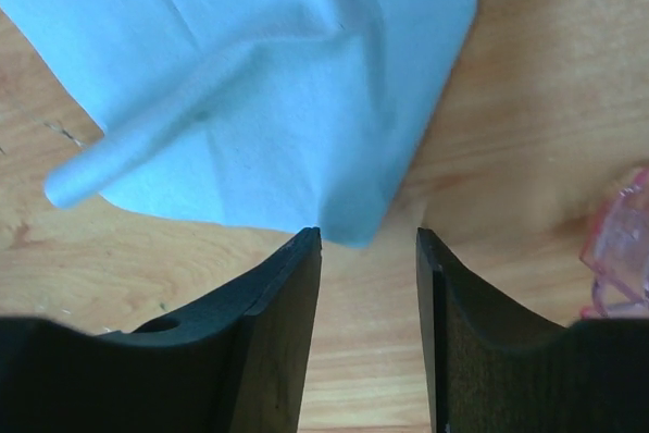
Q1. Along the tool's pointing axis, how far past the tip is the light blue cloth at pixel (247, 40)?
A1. Roughly 30 millimetres ahead of the tips.

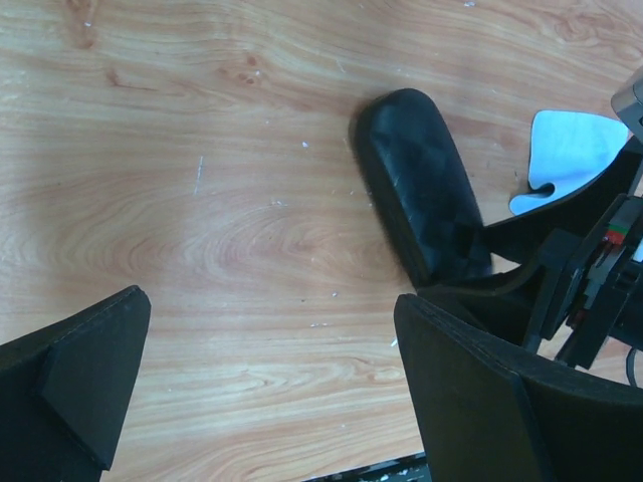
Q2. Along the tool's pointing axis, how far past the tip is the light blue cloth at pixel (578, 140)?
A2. Roughly 243 millimetres ahead of the tips.

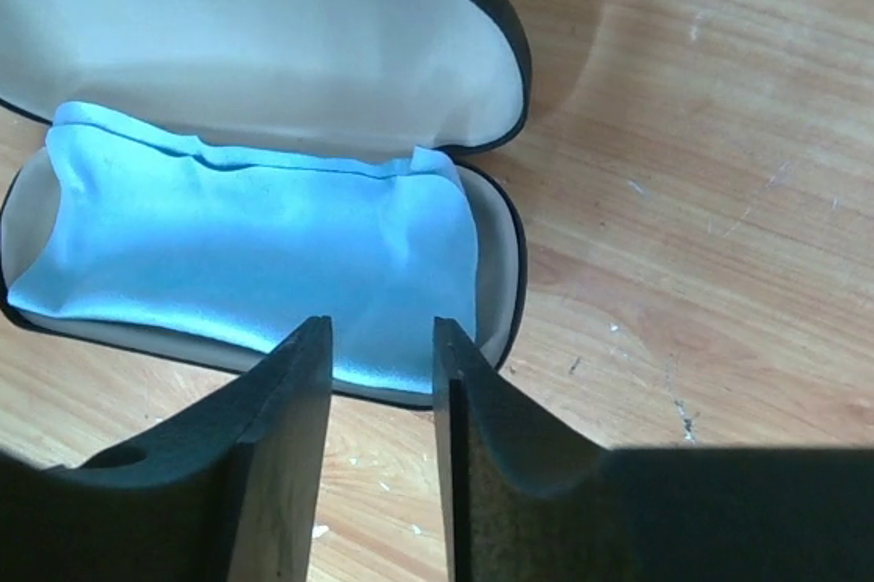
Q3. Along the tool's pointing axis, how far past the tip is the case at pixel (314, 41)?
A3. Roughly 54 millimetres ahead of the tips.

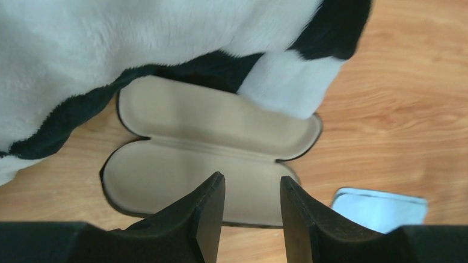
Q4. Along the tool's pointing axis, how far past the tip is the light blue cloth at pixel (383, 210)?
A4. Roughly 59 millimetres ahead of the tips.

